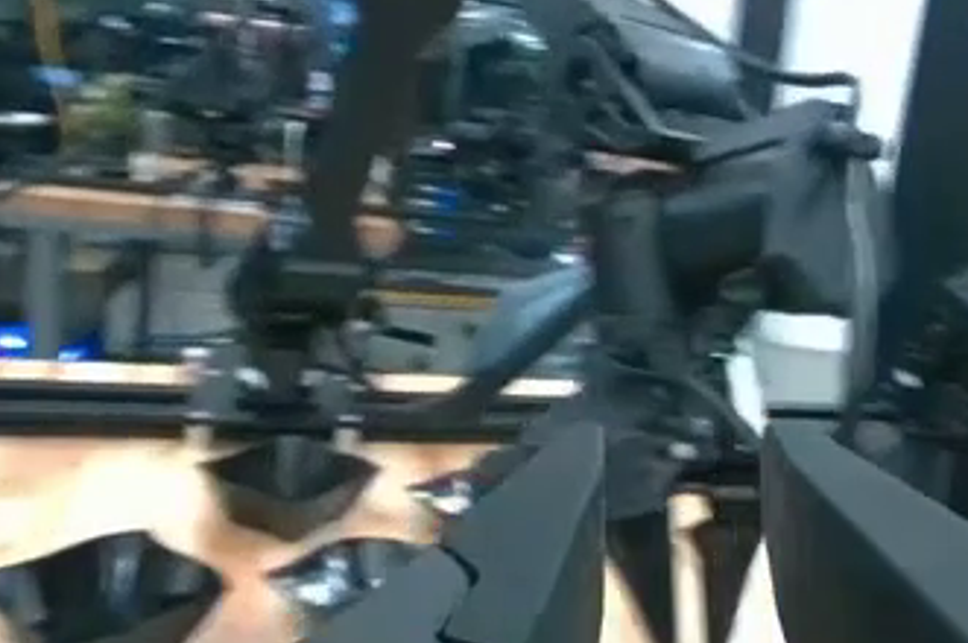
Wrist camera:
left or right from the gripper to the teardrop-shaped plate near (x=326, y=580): Left.
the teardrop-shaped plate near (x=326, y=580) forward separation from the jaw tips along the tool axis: 32.8 cm.
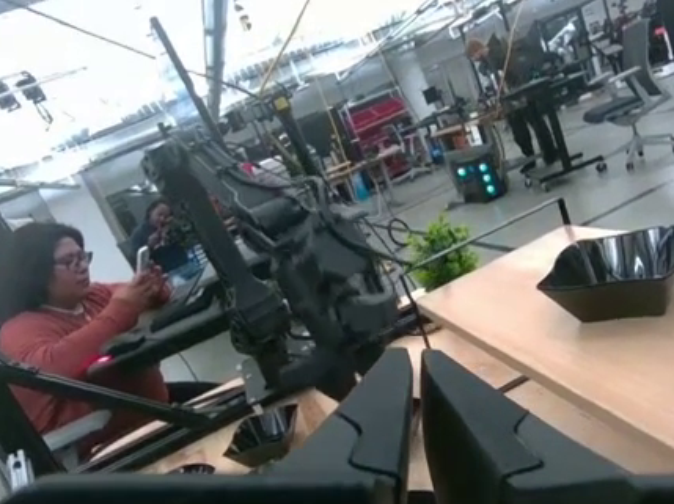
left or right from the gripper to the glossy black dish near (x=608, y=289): Right.
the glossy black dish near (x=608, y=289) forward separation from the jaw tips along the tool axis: 20.8 cm.
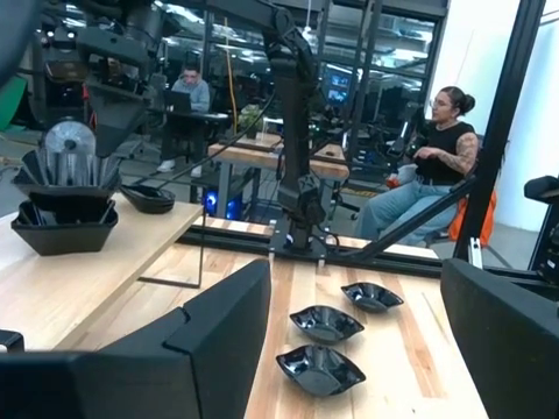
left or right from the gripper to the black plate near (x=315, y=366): Left.
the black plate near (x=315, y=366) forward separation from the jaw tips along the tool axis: 27.9 cm.
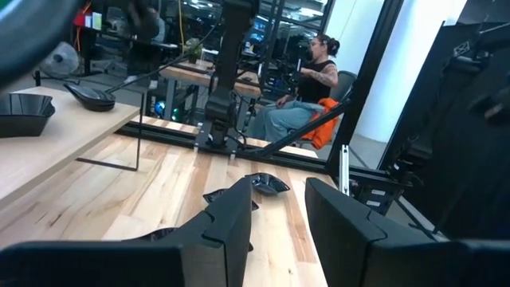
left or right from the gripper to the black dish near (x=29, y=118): Left.
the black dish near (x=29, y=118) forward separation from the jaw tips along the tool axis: 20.5 cm.
